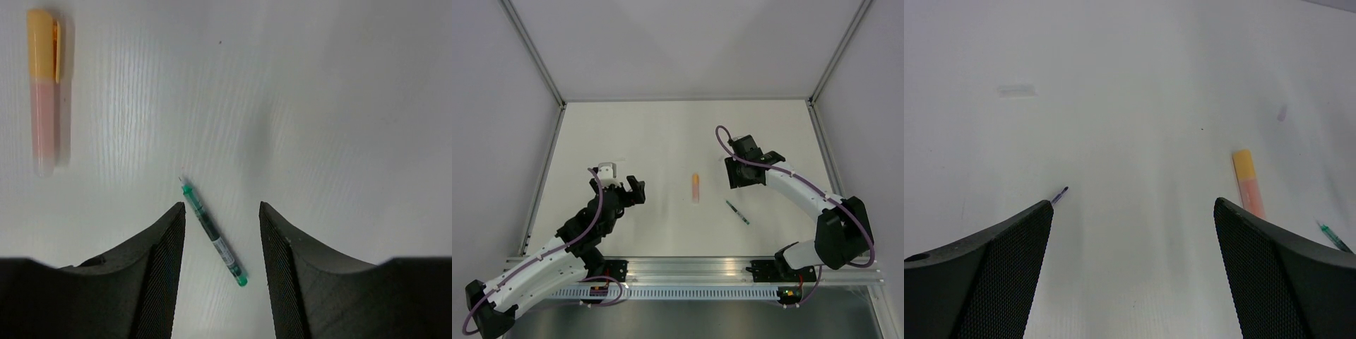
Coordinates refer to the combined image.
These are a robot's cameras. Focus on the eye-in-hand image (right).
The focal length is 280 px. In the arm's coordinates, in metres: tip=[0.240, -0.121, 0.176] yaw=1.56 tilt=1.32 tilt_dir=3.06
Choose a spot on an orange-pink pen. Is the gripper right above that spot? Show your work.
Orange-pink pen: pixel (1247, 182)
Spot straight below the gripper: (1091, 251)
Offset right in the picture ≈ 0.199 m
Offset up in the picture ≈ 0.094 m
Picture right, in the arm's axes = (cos(yaw), sin(yaw)) = (cos(1.56), sin(1.56)) = (0.011, 1.000)
Picture up, in the arm's axes = (-sin(yaw), cos(yaw)) = (-1.000, 0.011)
Move = offset right × picture right + offset up × picture up = 0.199 × (0.011, 1.000) + 0.094 × (-1.000, 0.011) = (-0.092, 0.200) m
Target = tip + move = (0.240, -0.121) + (-0.092, 0.200) = (0.148, 0.079) m
Distance to move = √((-0.092)² + 0.200²) = 0.220 m
Lined up (within 0.02 m)? 0.220 ≥ 0.02, so no
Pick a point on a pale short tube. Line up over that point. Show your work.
Pale short tube: pixel (1017, 90)
Spot straight below the gripper: (1091, 251)
Offset right in the picture ≈ -0.106 m
Offset up in the picture ≈ 0.191 m
Picture right, in the arm's axes = (cos(yaw), sin(yaw)) = (cos(1.56), sin(1.56)) = (0.011, 1.000)
Picture up, in the arm's axes = (-sin(yaw), cos(yaw)) = (-1.000, 0.011)
Move = offset right × picture right + offset up × picture up = -0.106 × (0.011, 1.000) + 0.191 × (-1.000, 0.011) = (-0.192, -0.104) m
Target = tip + move = (0.240, -0.121) + (-0.192, -0.104) = (0.048, -0.225) m
Distance to move = √((-0.192)² + (-0.104)²) = 0.218 m
Lined up already (within 0.02 m)? 0.218 ≥ 0.02, so no
